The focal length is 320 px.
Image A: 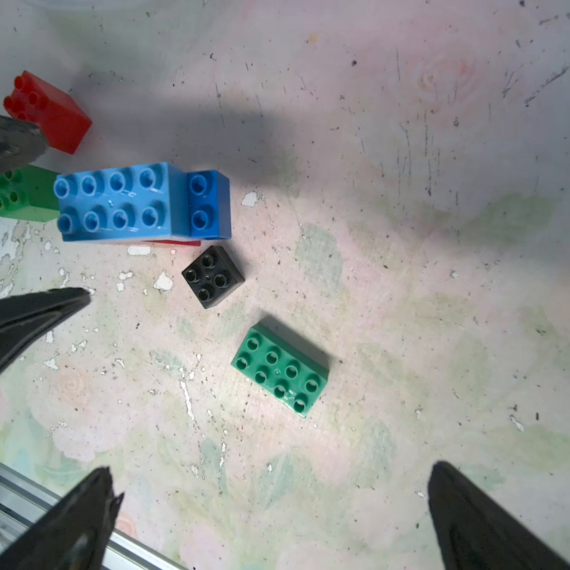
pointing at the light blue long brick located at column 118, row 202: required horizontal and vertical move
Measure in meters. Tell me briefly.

Correction is 0.072 metres to the left and 0.056 metres up.

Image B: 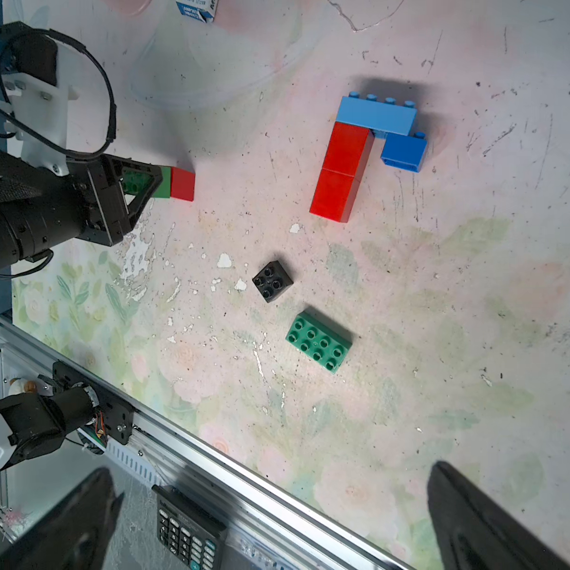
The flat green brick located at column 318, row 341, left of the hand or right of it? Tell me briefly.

The flat green brick located at column 318, row 341? right.

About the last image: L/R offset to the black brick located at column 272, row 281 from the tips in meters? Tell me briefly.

Best guess: 0.008 metres to the right.

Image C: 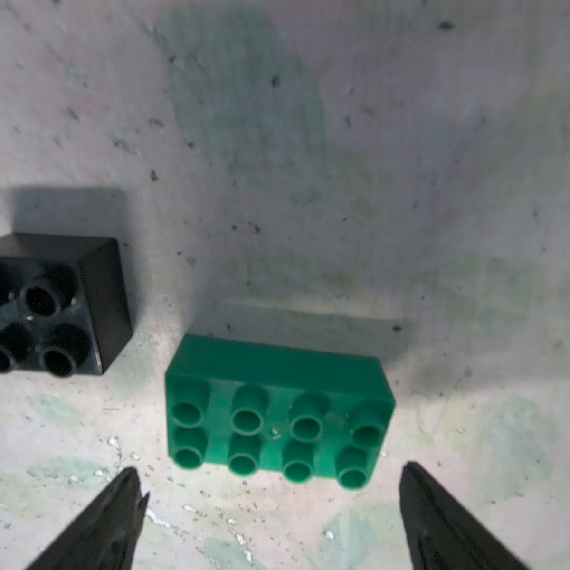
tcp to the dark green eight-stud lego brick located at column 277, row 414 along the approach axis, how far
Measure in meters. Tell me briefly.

Approx. 0.005 metres.

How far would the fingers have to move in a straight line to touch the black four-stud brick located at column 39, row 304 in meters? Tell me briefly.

0.076 metres in a straight line.

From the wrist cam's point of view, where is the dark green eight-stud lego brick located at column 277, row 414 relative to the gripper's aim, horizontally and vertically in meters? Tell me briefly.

Slide 0.003 metres to the right and 0.018 metres up.

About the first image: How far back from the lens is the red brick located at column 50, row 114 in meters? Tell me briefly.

0.238 metres or so.

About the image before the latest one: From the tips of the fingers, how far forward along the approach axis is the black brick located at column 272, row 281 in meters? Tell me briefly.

Something like 0.258 metres.

